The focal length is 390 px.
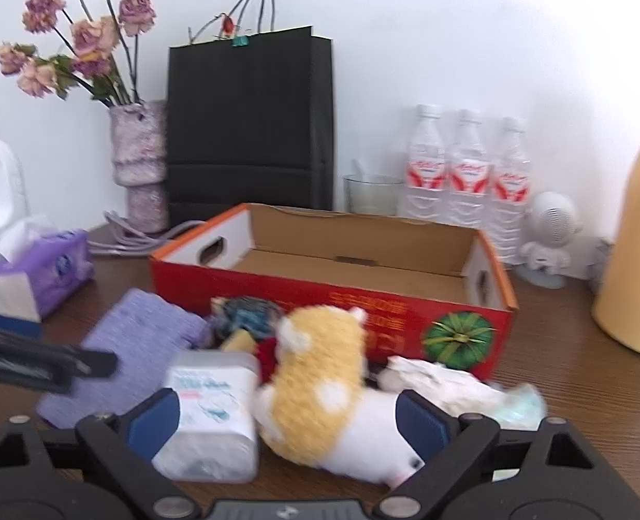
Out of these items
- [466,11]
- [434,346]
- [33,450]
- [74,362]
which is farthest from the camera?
[466,11]

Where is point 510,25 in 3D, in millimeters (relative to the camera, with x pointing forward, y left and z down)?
(441, -285, -352)

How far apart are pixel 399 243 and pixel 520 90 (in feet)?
0.995

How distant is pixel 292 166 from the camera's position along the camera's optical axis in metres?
0.509

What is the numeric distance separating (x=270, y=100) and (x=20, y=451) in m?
0.501

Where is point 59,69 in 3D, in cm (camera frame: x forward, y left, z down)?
(49.6, 43.6, -34.9)

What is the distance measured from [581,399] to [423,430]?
265 mm

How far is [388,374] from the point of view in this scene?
0.846ft

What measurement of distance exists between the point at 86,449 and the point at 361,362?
17.7 cm

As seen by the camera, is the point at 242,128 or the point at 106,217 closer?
the point at 242,128

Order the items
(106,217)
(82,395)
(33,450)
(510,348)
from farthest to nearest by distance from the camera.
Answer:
(106,217) → (510,348) → (82,395) → (33,450)

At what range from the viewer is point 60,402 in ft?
0.735

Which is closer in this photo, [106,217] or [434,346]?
[434,346]

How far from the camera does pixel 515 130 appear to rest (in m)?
0.469

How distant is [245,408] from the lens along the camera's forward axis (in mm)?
207

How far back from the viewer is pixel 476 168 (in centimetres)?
49.0

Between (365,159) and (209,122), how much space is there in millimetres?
244

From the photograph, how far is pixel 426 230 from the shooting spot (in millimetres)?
478

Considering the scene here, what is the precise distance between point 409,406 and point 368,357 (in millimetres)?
195

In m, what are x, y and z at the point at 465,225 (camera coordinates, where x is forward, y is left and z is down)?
(0.519, -0.207, -0.052)

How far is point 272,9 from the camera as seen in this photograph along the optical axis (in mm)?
533

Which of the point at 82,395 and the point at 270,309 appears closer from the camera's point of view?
the point at 82,395

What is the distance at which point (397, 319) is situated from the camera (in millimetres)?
291
